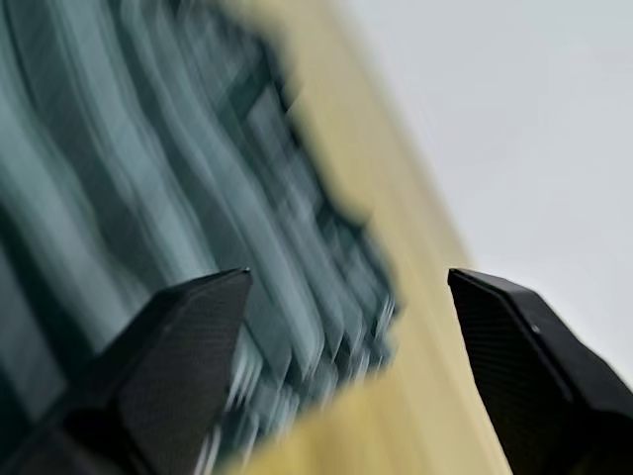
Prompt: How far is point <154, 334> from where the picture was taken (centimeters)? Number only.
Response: 6.1

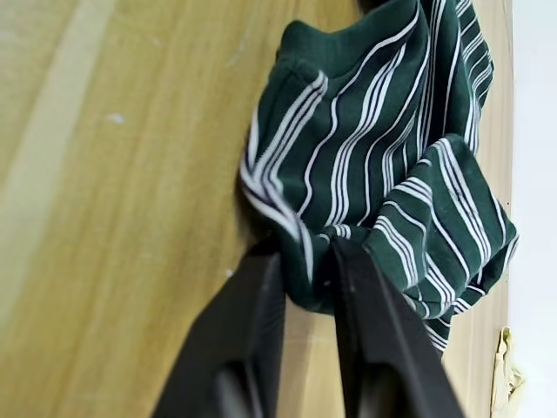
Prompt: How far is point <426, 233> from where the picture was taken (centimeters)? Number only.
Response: 14.2

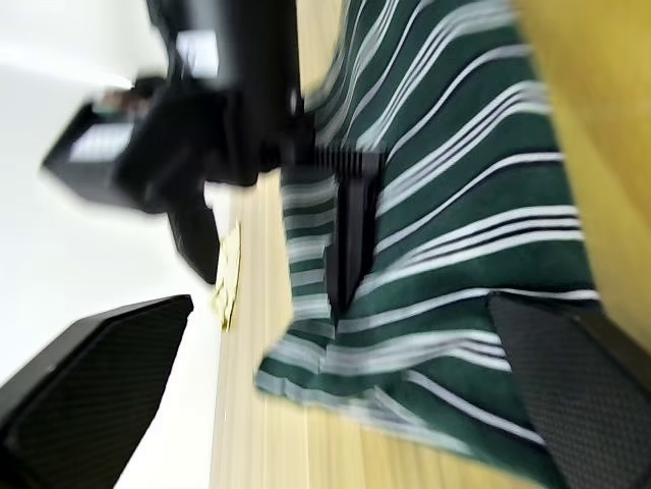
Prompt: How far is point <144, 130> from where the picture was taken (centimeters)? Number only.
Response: 11.8

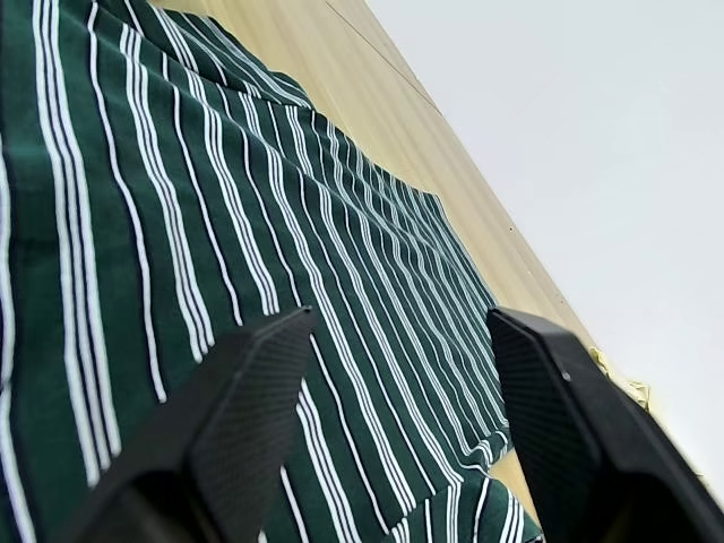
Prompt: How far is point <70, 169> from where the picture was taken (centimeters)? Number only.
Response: 12.2

